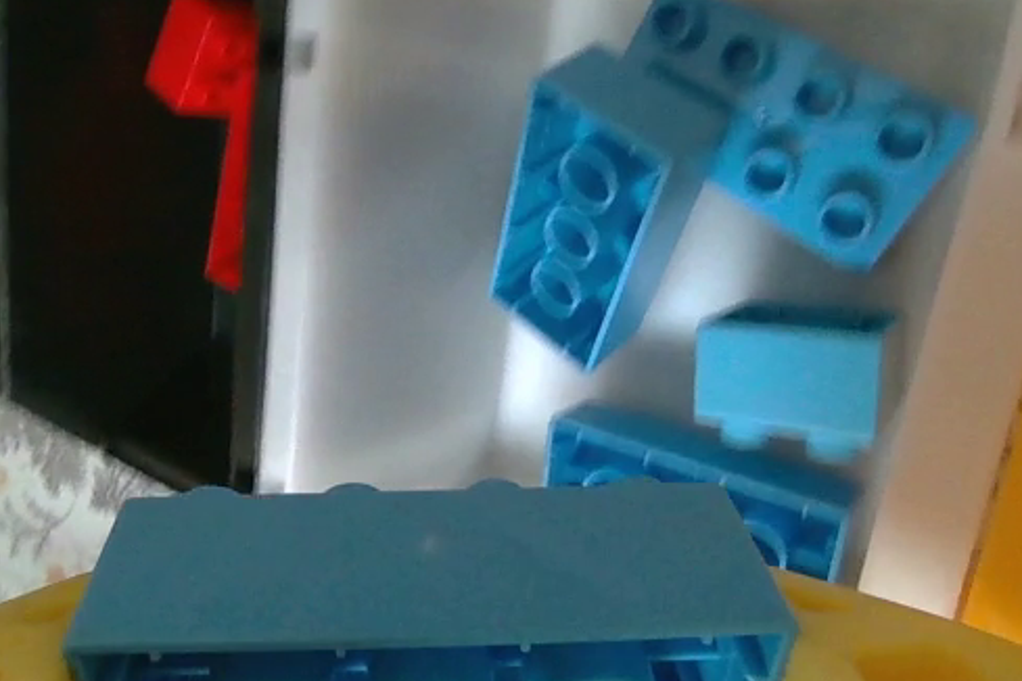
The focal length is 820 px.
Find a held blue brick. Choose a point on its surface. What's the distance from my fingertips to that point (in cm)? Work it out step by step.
Where the fingertips would meet: pixel (426, 608), depth ≈ 9.3 cm
Held blue brick: pixel (431, 636), depth ≈ 6.8 cm
Ahead = object depth - fingertip depth = 6.8 - 9.3 = -2.5 cm
Right of the fingertips ≈ 0.0 cm
Down from the fingertips ≈ -0.7 cm
Straight-line distance = √(ahead² + right² + down²) = √((-2.5)² + 0.0² + (-0.7)²) = 2.6 cm
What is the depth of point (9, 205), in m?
0.228
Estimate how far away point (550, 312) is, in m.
0.186
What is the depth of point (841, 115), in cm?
14.5
